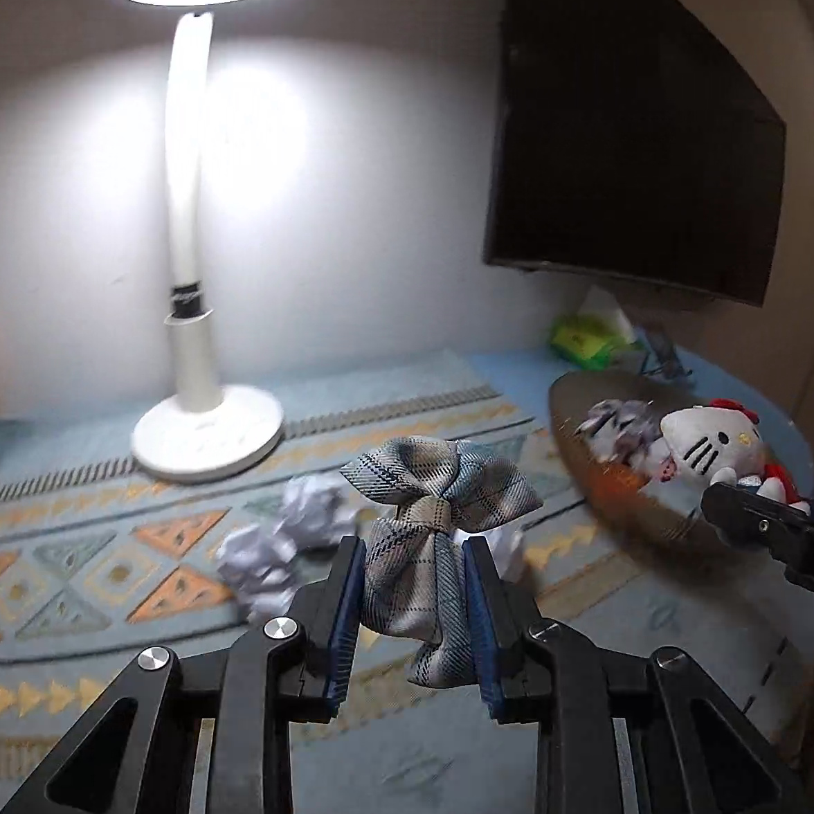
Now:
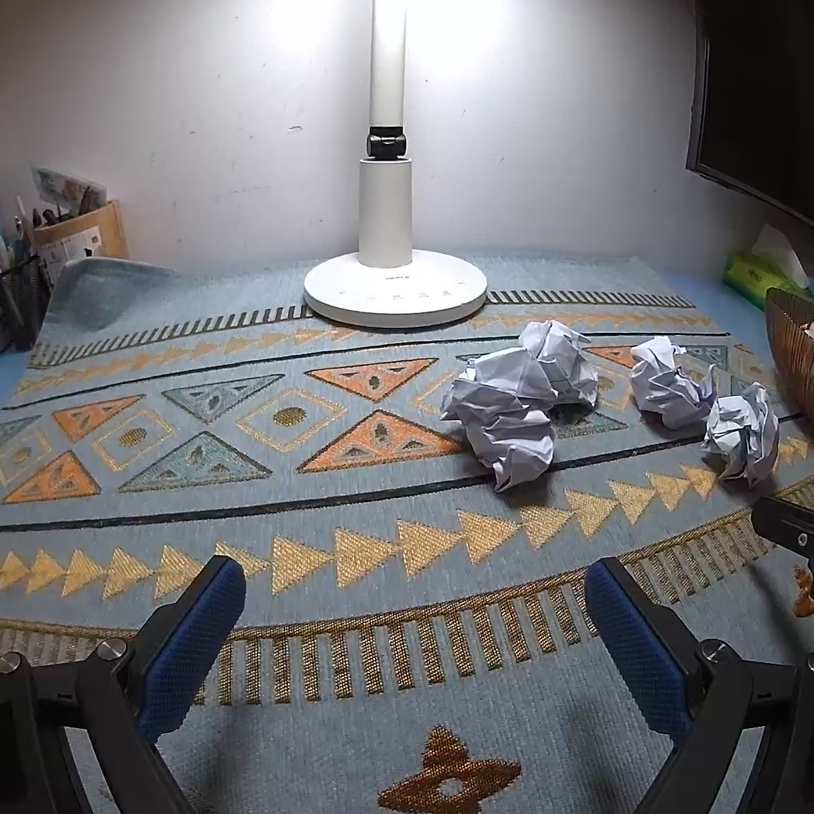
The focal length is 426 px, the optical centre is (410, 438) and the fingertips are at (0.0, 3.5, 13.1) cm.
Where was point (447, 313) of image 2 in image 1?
[240, 462]
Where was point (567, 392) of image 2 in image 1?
[317, 541]
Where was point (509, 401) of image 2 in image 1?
[247, 572]
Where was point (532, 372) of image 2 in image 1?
[265, 544]
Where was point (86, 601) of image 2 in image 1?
[9, 719]
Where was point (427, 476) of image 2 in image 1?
[210, 621]
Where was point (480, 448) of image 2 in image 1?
[241, 600]
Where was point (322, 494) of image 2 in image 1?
[143, 639]
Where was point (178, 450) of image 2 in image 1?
[50, 603]
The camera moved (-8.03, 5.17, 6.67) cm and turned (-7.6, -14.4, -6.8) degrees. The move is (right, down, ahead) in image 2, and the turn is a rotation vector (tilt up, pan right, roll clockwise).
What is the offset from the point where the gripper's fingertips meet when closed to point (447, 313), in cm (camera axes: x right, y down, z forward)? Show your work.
Same point in image 1: (240, 462)
Lens distortion: too large to triangulate
Depth by eye ≈ 29.6 cm
Right of the camera ≈ 2.7 cm
Down from the camera ≈ -9.0 cm
Offset = (right, down, depth) - fingertips = (2.7, -9.0, 29.6) - (0.0, 3.5, 13.1) = (2.7, -12.5, 16.5) cm
Would the fingertips close on that exact spot? no
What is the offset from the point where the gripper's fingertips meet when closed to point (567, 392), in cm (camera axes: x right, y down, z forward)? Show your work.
Same point in image 1: (317, 541)
Lens distortion: too large to triangulate
Depth by eye ≈ 21.6 cm
Right of the camera ≈ 8.4 cm
Down from the camera ≈ -2.4 cm
Offset = (right, down, depth) - fingertips = (8.4, -2.4, 21.6) - (0.0, 3.5, 13.1) = (8.4, -5.9, 8.5) cm
Would the fingertips close on that exact spot? no
